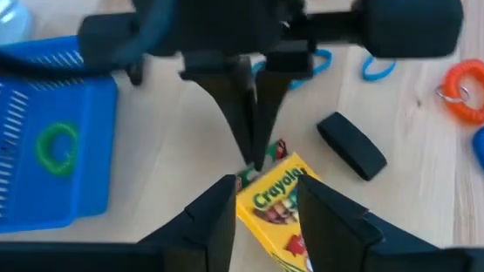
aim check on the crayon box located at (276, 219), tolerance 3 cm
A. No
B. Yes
A
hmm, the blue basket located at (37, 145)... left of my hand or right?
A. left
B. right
A
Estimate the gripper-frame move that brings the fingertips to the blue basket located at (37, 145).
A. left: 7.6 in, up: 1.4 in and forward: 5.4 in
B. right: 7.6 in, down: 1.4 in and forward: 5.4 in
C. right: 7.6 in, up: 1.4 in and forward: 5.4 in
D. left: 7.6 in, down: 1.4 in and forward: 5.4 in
D
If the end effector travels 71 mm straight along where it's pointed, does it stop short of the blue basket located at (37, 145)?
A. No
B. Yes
B
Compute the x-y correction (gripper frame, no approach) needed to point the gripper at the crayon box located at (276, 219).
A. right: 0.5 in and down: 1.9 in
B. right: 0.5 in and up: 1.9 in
A
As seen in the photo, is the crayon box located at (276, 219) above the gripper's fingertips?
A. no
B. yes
A
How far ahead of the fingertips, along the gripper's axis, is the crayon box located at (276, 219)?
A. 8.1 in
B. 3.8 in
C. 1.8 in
C
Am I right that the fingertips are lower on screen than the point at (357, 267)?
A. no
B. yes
A
